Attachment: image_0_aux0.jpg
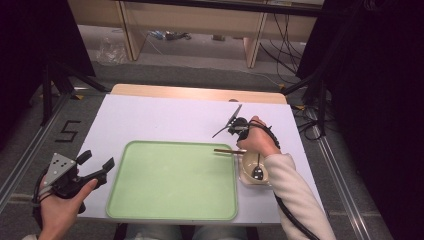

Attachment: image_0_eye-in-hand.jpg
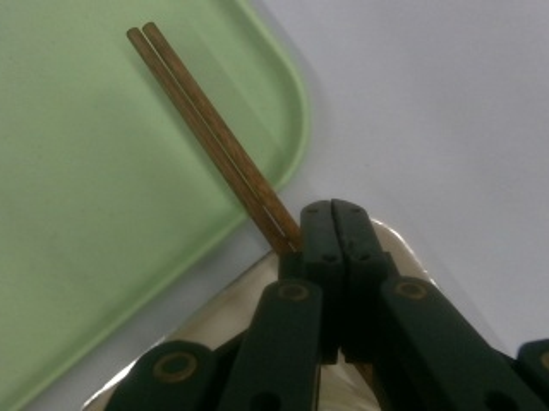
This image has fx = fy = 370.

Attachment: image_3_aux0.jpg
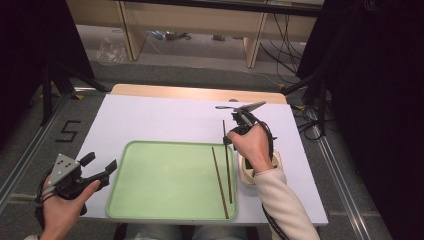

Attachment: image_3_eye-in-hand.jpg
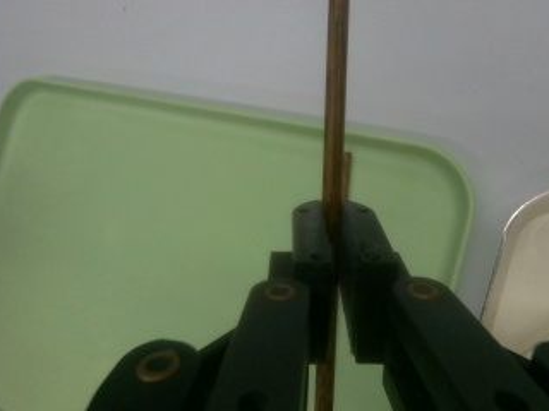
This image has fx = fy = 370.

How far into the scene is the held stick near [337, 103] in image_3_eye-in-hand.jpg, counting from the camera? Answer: The held stick near [337, 103] in image_3_eye-in-hand.jpg has a depth from the camera of 9.6 centimeters.
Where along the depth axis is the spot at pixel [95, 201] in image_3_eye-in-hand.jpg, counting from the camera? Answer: Looking through the camera, the spot at pixel [95, 201] in image_3_eye-in-hand.jpg is about 29.7 centimeters away.
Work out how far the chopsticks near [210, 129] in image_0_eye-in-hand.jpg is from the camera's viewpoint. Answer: Measured from the camera, the chopsticks near [210, 129] in image_0_eye-in-hand.jpg is 14.8 centimeters away.
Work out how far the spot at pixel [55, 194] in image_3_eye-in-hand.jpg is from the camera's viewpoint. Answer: Along the camera's viewing axis, the spot at pixel [55, 194] in image_3_eye-in-hand.jpg is 31.4 centimeters out.
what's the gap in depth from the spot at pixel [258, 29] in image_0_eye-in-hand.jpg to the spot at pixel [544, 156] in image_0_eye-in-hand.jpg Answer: The spot at pixel [544, 156] in image_0_eye-in-hand.jpg is farther from the camera than the spot at pixel [258, 29] in image_0_eye-in-hand.jpg by 2.8 centimeters.
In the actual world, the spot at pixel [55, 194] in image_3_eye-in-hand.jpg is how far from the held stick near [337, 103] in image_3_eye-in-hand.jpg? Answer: The straight-line distance between the spot at pixel [55, 194] in image_3_eye-in-hand.jpg and the held stick near [337, 103] in image_3_eye-in-hand.jpg is 29.3 centimeters.
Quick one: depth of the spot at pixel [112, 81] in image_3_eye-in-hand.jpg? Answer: The spot at pixel [112, 81] in image_3_eye-in-hand.jpg lies at roughly 31.1 centimeters from the camera.
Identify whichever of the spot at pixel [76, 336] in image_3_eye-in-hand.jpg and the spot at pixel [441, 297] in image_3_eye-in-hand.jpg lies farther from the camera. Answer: Checking the spot at pixel [76, 336] in image_3_eye-in-hand.jpg against the spot at pixel [441, 297] in image_3_eye-in-hand.jpg, the farther from the camera turns out to be the spot at pixel [76, 336] in image_3_eye-in-hand.jpg.
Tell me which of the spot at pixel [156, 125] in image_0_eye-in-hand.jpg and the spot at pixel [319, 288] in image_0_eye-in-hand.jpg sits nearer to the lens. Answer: Comparing the spot at pixel [156, 125] in image_0_eye-in-hand.jpg with the spot at pixel [319, 288] in image_0_eye-in-hand.jpg, the nearer to the camera is the spot at pixel [319, 288] in image_0_eye-in-hand.jpg.
